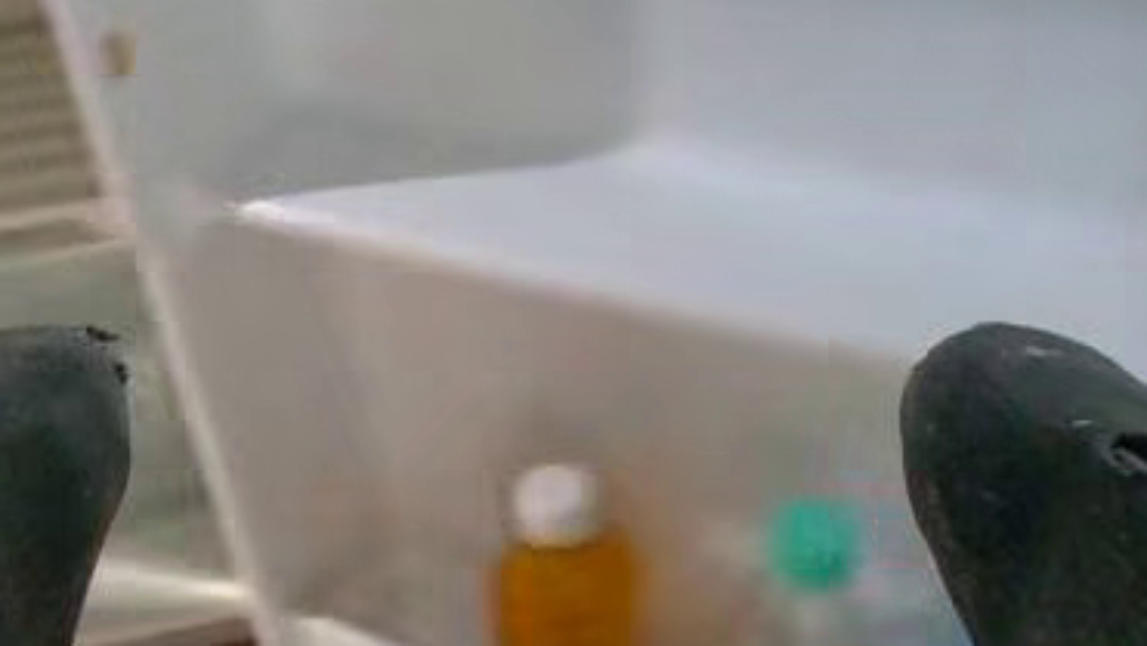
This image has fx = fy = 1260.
Does the white cap at (x=561, y=505) fit in 0.07 meters of space side to side?

yes

So how far away from us is the orange juice bottle at (x=567, y=591) in this picture (m)?

Close to 0.524 meters.

